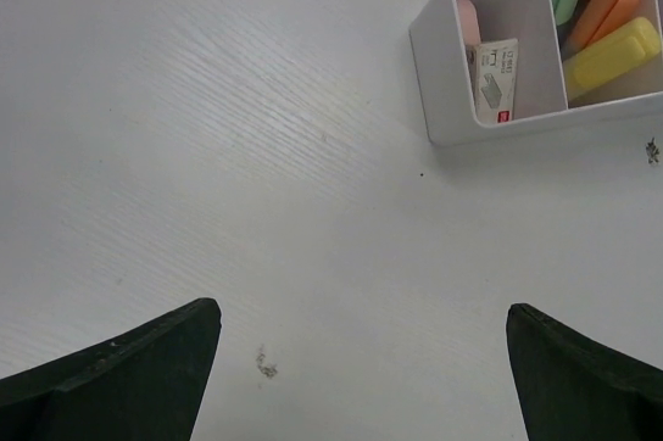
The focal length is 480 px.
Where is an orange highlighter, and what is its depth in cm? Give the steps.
Pixel: (611, 7)
Opposite edges: (587, 7), (618, 26)
Size in pixels = √((618 - 587)² + (26 - 7)²) = 36 px
Real size ≈ 2.1 cm
Distance from the camera = focal length · real size / size in pixels = 480 · 2.1 / 36 = 28.0 cm
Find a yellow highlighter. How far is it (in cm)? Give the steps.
Pixel: (633, 44)
Opposite edges: (598, 41), (619, 76)
Size in pixels = √((619 - 598)² + (76 - 41)²) = 41 px
Real size ≈ 2.3 cm
Distance from the camera = focal length · real size / size in pixels = 480 · 2.3 / 41 = 26.9 cm
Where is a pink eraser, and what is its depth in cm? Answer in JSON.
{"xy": [468, 14], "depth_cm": 29.6}
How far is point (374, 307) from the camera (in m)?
0.334
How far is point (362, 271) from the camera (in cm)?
33.1
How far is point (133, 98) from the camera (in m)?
0.287
